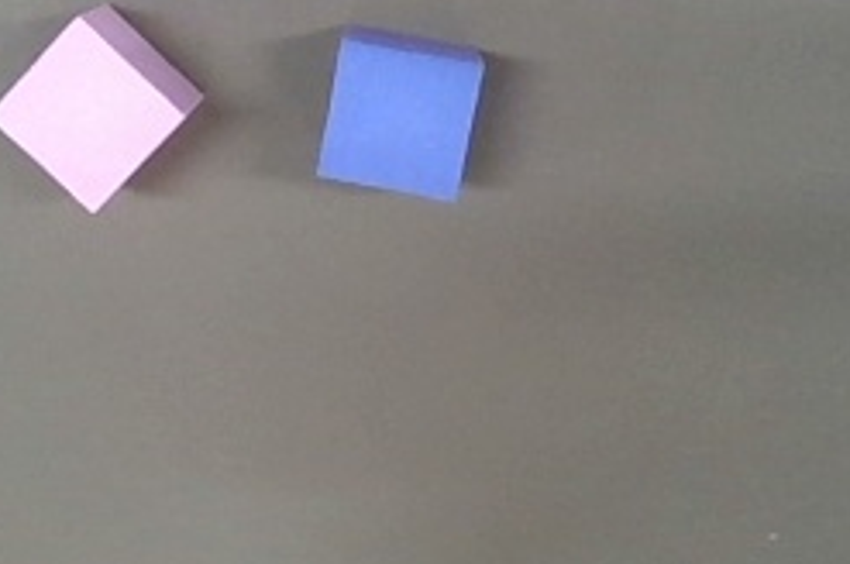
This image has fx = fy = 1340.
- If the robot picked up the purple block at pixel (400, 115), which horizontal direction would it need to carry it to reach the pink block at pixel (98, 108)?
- left
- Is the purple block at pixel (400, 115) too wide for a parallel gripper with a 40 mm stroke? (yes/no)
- yes
